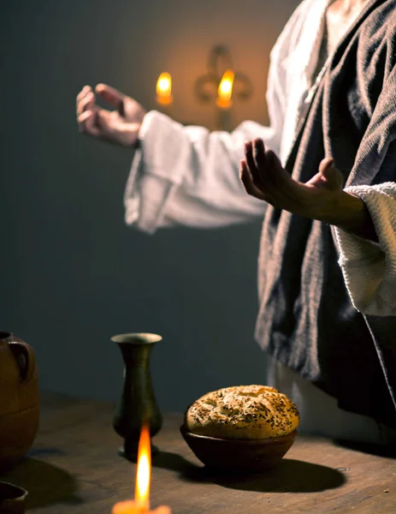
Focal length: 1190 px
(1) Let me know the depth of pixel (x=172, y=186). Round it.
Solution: Roughly 1.92 m from the viewpoint.
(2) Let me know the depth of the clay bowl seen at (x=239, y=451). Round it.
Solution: Roughly 1.49 m from the viewpoint.
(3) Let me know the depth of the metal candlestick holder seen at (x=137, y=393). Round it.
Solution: Roughly 1.62 m from the viewpoint.
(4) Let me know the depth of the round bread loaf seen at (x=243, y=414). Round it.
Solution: Roughly 1.50 m from the viewpoint.
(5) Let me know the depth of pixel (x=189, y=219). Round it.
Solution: Roughly 1.96 m from the viewpoint.
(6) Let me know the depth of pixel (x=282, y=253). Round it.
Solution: Roughly 1.70 m from the viewpoint.
